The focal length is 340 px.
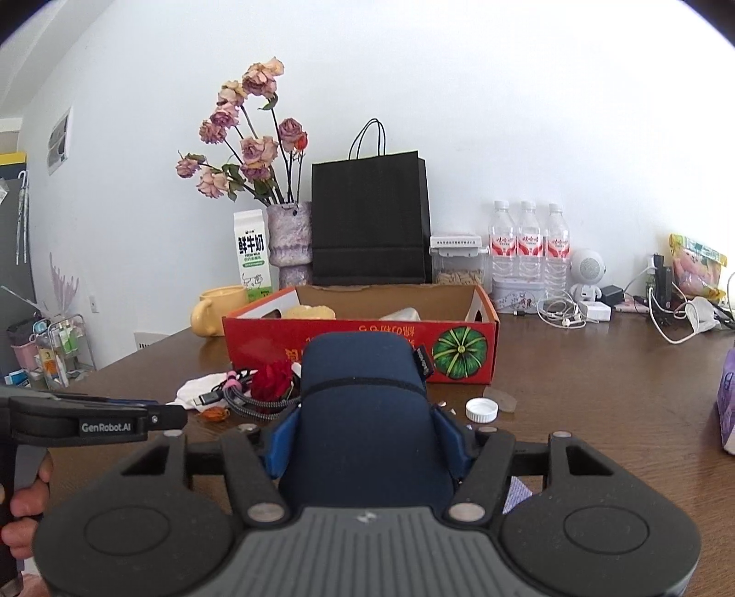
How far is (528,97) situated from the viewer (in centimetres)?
59.4

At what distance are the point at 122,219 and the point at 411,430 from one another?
4.912 ft

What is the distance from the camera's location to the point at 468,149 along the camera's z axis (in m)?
0.682

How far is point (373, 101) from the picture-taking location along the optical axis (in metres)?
0.707

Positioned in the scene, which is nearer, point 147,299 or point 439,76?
point 439,76

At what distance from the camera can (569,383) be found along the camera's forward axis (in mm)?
343

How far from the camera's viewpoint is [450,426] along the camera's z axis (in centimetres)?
10.7

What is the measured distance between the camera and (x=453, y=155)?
0.697 meters

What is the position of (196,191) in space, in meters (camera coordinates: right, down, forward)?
(-0.554, -0.452, 0.937)

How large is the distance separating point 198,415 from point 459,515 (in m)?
0.331

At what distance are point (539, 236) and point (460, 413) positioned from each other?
523 millimetres

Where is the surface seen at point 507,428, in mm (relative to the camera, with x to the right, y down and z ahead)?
(123, 86, 276)

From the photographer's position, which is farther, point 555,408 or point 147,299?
point 147,299

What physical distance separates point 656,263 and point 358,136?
764 mm

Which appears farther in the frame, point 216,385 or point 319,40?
point 319,40

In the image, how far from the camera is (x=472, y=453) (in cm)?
8.7

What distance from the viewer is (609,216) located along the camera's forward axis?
2.025ft

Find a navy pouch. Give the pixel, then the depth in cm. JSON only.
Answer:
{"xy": [363, 413], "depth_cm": 12.1}
